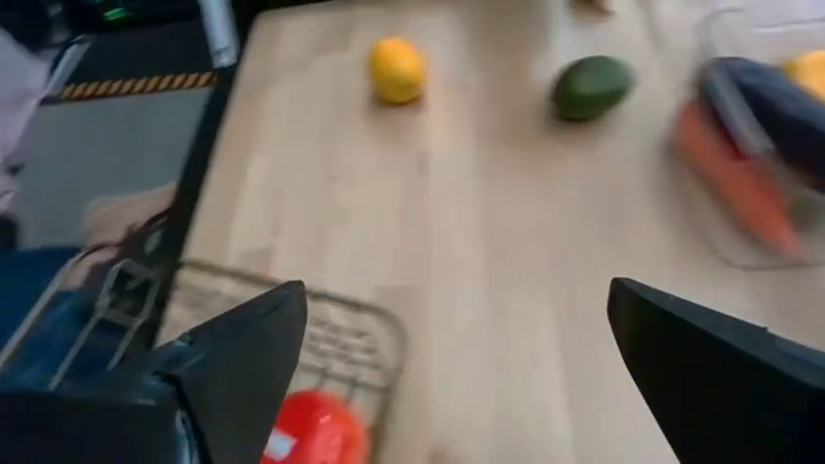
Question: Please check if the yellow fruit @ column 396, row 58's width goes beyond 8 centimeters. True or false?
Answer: false

